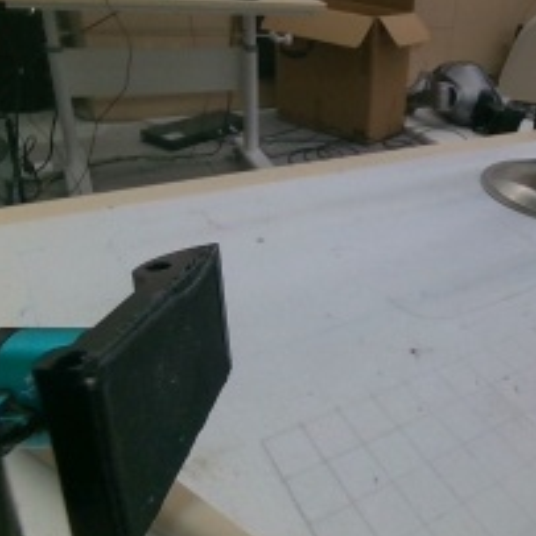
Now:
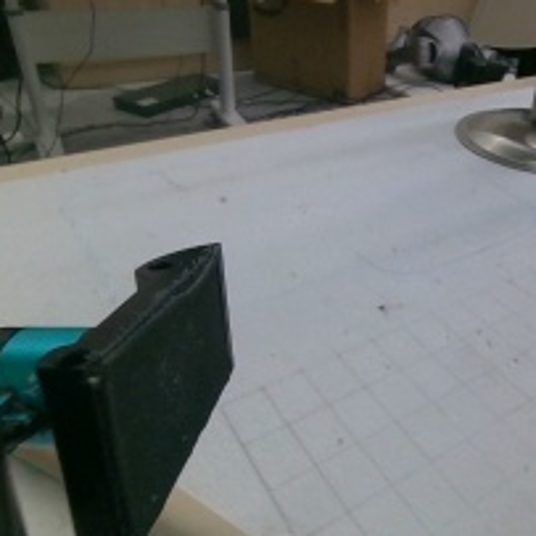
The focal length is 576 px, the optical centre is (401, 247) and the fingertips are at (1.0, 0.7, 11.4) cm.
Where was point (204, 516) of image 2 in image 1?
out of view
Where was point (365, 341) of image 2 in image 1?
[398, 384]
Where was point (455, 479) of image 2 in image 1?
[486, 521]
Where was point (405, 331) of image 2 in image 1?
[435, 375]
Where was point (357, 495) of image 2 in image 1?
[393, 532]
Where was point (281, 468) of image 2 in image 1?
[319, 503]
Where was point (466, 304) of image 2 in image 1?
[493, 351]
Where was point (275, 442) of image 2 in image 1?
[314, 478]
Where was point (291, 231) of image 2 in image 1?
[325, 272]
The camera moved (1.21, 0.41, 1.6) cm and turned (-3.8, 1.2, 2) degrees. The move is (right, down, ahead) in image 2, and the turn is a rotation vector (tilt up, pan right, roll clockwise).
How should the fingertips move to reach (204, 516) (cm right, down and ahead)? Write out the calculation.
In image 1: out of view, so can't triangulate
Depth by eye ~ 19.5 cm
Right of the camera = (x - centre x) * depth / focal length = (204 - 401) * 19.5 / 576 = -6.7 cm
Down from the camera = (y - centre y) * depth / focal length = (516 - 247) * 19.5 / 576 = 9.1 cm
Offset = (right, down, depth) - fingertips = (-6.7, 9.1, 19.5) - (1.0, 0.7, 11.4) = (-7.7, 8.4, 8.1) cm
Between the fingers? no
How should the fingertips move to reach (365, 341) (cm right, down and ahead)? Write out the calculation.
In image 1: (398, 384)
Lens distortion: small
Without the rotation = (398, 384) rotated by (3.8, -1.2, -2) degrees = (390, 344)
Parallax in x = 390 - 365 = 25 px
Pixels from centre = 390 - 401 = -11 px
Depth = (focal length * move right - pixels from centre * move ahead) / parallax = (576 * 1.21 - (-11) * 1.6) / 25 = (696.96 - (-17.6)) / 25 = 714.56 / 25 = 28.6 cm
Right of the camera = (x - centre x) * depth / focal length = (365 - 401) * 28.6 / 576 = -1.8 cm
Down from the camera = (y - centre y) * depth / focal length = (341 - 247) * 28.6 / 576 = 4.7 cm
Offset = (right, down, depth) - fingertips = (-1.8, 4.7, 28.6) - (1.0, 0.7, 11.4) = (-2.8, 4.0, 17.2) cm
Between the fingers? no
